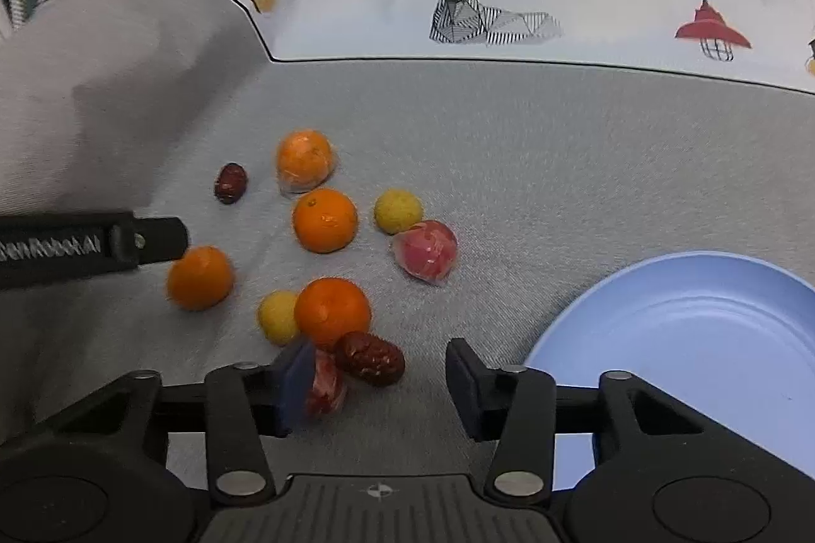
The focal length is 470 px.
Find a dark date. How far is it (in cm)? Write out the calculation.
Pixel: (370, 358)
Edge pixels: (336, 342), (403, 374)
Size in pixels = sqrt((403 - 336)^2 + (374 - 342)^2) = 74 px
Actual size: about 3.4 cm
Distance = focal length * actual size / size in pixels = 470 * 3.4 / 74 = 21.6 cm
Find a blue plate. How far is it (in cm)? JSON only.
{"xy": [720, 344], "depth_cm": 17.7}
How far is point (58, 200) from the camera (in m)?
0.247
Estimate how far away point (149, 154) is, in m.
0.322
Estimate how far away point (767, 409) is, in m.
0.151
